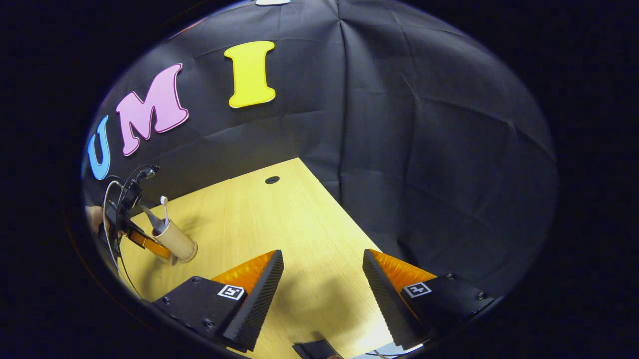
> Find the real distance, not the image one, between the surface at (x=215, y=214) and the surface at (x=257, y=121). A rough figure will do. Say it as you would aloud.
Thirty-nine centimetres
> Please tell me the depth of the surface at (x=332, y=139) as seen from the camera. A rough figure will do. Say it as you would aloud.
Sixty-five centimetres
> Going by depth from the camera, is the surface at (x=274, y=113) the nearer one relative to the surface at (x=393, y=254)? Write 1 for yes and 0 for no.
1
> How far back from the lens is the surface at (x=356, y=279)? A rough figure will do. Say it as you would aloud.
Twenty centimetres
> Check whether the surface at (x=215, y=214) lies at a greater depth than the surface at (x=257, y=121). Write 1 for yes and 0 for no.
0
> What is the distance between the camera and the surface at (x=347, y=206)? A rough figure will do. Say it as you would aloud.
Seventy-nine centimetres
